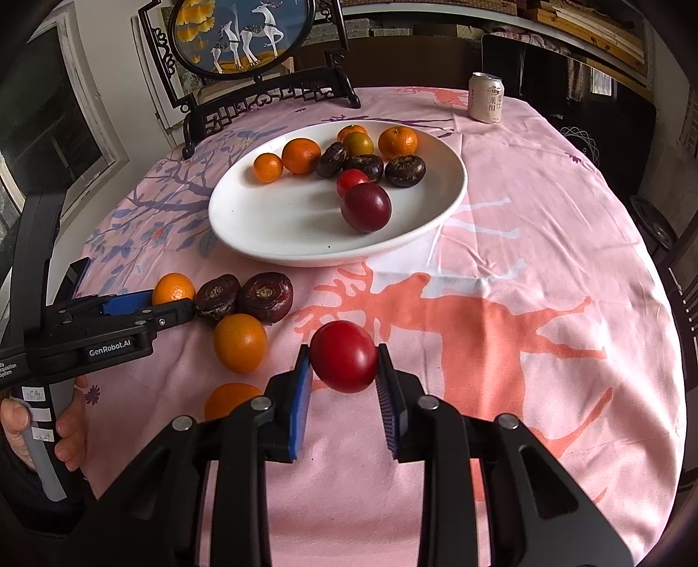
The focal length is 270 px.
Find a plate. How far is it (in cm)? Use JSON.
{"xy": [289, 221], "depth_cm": 24.0}
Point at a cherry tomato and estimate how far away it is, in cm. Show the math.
Position in the image: (350, 178)
Endpoints: (336, 188), (363, 172)
Size in the image = √((363 − 336)² + (188 − 172)²) = 31 px
Real size ≈ 2.8 cm
Depth = focal length × real size / size in the image = 270 × 2.8 / 31 = 24.4 cm
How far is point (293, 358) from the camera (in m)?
0.168
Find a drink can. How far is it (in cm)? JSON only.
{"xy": [485, 89], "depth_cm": 31.2}
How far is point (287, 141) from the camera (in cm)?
31.1
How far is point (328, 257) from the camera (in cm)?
16.6
